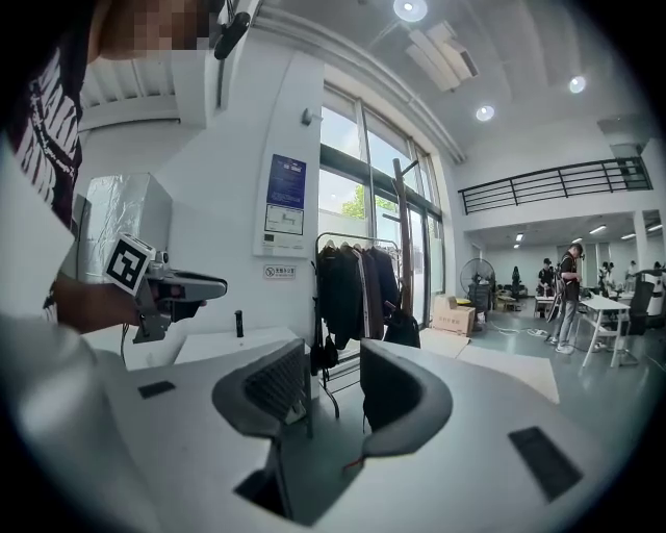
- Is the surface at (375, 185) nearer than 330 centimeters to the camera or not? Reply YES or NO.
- YES
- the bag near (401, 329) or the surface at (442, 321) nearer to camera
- the bag near (401, 329)
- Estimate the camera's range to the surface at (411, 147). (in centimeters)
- ~319 centimeters
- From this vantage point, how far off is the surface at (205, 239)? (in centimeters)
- ~89 centimeters
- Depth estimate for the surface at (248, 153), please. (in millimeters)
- ~1007 millimeters
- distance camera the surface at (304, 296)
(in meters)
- ~1.22 meters
